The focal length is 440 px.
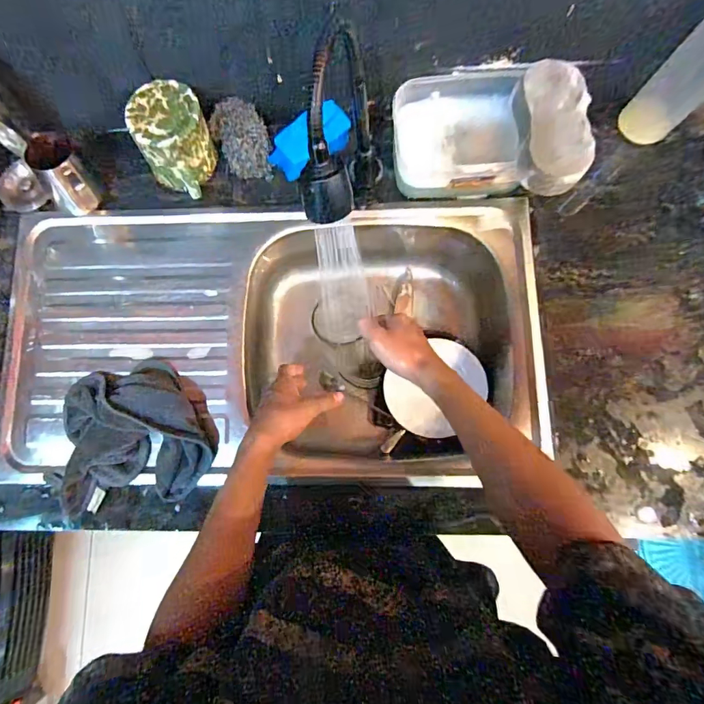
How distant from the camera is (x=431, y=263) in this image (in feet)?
2.47

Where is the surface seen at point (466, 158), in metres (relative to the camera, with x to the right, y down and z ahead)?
(0.156, -0.274, 0.666)

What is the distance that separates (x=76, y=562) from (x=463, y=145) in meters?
1.52

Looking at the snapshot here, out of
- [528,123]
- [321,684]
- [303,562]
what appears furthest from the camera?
[528,123]

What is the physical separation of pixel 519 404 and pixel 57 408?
2.084 ft

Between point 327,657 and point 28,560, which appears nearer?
point 327,657

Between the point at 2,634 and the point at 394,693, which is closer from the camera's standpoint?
the point at 394,693

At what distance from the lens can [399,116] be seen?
0.61 meters

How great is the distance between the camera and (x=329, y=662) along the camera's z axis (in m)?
0.44

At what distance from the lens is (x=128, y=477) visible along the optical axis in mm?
546

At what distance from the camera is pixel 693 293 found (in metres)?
0.69

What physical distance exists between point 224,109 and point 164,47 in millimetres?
112

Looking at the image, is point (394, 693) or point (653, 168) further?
point (653, 168)

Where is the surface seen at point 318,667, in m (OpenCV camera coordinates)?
(-0.038, 0.320, 0.434)

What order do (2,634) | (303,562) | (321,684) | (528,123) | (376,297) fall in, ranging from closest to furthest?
1. (321,684)
2. (303,562)
3. (528,123)
4. (376,297)
5. (2,634)

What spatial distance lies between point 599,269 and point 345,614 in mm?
556

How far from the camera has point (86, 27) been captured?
0.55 meters

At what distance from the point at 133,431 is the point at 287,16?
0.58m

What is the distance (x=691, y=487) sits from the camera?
610mm

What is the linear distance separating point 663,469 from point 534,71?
20.42 inches

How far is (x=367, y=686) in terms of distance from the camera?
43.3 centimetres

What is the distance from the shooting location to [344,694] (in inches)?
16.75

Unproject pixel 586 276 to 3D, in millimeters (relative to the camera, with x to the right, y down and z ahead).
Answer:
(310, -101, 654)
